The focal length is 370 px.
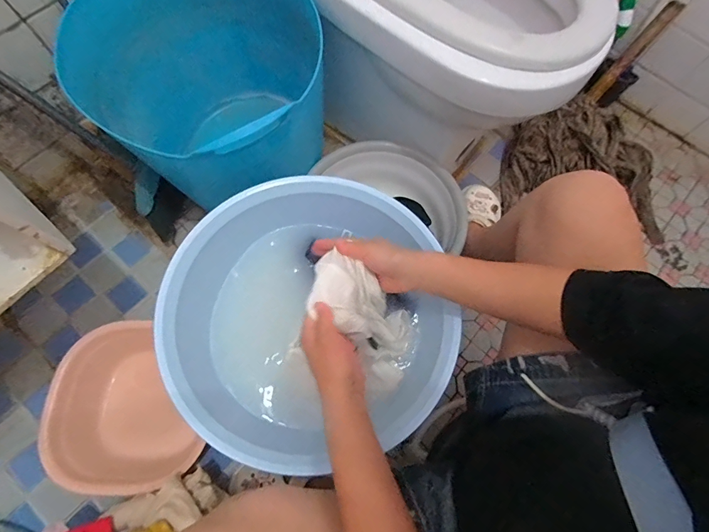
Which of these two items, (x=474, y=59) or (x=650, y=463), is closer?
(x=650, y=463)

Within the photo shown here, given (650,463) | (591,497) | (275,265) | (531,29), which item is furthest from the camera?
(531,29)

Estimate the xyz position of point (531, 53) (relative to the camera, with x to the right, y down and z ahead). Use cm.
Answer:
(26.2, -31.4, 55.4)

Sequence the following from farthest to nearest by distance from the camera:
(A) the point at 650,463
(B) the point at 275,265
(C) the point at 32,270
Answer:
(B) the point at 275,265
(C) the point at 32,270
(A) the point at 650,463

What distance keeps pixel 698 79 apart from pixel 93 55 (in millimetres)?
1298

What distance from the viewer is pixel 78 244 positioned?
85.5 centimetres

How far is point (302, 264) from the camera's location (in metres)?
0.647

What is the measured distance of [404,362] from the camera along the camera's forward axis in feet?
1.845

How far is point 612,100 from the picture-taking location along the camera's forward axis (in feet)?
3.377

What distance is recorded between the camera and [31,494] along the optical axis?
2.262 feet

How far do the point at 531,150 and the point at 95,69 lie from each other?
934 mm

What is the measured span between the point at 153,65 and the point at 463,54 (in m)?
0.606

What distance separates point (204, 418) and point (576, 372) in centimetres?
44.3

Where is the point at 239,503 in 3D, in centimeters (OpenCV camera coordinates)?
(-10.8, 22.4, 35.2)

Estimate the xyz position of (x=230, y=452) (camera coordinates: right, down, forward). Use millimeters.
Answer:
(-144, 216, 434)

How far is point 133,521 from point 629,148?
125.4 centimetres

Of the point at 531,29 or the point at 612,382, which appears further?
the point at 531,29

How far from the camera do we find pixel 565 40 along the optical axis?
58.4cm

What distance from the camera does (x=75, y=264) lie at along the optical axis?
0.839 m

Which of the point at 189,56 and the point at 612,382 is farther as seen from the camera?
the point at 189,56

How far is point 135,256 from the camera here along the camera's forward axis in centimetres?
85.6

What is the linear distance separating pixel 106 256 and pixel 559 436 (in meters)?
0.929

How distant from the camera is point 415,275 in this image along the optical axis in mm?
451
